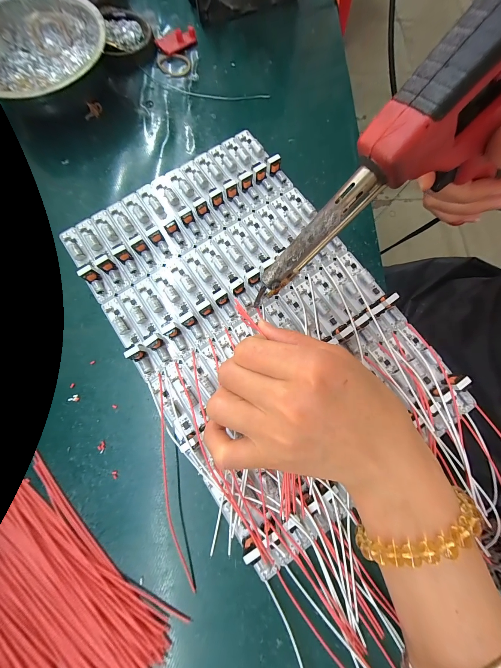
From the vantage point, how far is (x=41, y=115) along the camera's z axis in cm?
21.7

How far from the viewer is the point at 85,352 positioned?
0.18 meters

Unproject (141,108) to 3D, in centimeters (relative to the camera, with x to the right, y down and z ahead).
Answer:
(-10.9, -22.5, 23.0)

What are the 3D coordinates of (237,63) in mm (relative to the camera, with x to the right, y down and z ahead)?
(-14, -279, 238)

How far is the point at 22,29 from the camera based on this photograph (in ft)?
0.73

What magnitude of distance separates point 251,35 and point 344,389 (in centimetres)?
38.5

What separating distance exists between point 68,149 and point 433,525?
1.268ft

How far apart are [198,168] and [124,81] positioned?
0.14 meters

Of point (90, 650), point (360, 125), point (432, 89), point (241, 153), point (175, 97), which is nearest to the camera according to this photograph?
point (432, 89)

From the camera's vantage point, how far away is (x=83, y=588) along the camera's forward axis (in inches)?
6.15

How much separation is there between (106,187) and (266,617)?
0.35 metres

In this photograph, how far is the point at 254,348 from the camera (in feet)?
0.43

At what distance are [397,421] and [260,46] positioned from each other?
387 millimetres

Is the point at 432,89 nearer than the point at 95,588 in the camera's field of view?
Yes

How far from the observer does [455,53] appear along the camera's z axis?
96 millimetres

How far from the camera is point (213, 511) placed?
0.17 metres

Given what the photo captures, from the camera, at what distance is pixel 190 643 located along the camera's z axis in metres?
0.15

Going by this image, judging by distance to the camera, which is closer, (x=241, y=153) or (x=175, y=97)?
(x=241, y=153)

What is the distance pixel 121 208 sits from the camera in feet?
0.67

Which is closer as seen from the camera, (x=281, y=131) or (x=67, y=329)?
(x=67, y=329)

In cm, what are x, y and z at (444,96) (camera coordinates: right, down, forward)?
(8.2, -10.0, 9.8)

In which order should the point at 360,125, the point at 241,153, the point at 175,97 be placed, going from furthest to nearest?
the point at 360,125, the point at 175,97, the point at 241,153

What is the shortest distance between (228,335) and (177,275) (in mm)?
66
